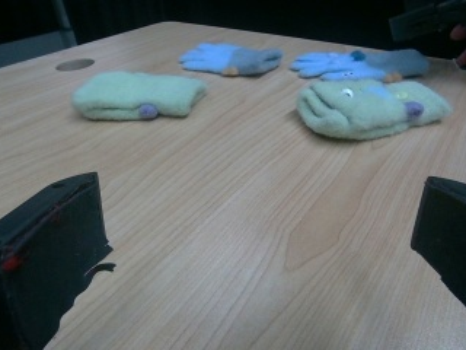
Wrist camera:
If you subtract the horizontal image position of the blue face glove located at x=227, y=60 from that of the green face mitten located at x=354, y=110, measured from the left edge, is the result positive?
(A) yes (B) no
(A)
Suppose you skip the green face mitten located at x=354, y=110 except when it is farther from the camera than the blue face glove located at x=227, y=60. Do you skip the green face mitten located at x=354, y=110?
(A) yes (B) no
(A)
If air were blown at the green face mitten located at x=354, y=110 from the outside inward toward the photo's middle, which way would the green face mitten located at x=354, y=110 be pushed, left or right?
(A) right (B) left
(B)
